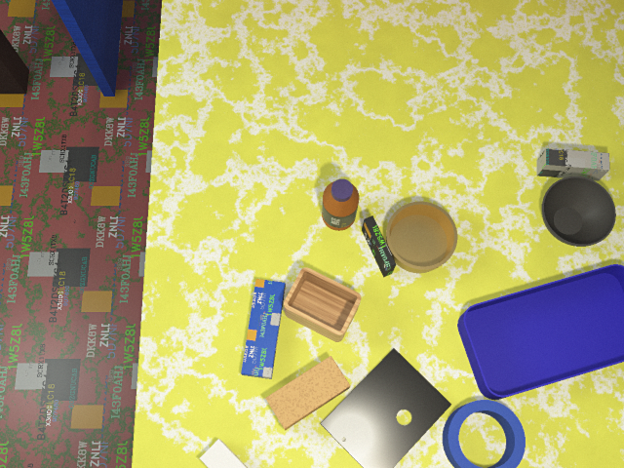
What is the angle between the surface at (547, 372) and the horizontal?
0°
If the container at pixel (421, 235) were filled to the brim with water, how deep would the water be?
3.6 cm
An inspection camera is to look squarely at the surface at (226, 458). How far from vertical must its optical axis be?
1°
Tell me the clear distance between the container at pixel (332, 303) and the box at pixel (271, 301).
0.5 cm
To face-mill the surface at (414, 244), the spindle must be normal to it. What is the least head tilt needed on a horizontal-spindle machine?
90°
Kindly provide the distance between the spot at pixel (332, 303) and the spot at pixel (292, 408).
16.9 cm
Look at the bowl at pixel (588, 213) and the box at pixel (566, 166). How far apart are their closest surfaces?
1.7 cm
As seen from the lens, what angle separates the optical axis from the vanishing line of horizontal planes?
73°
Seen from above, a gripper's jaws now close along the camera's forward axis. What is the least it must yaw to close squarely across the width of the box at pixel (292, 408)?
33°
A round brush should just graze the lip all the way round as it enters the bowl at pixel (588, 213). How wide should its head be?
10.4 cm
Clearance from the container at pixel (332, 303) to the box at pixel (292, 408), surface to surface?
2.7 cm
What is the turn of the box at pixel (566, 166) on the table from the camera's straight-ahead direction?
87°
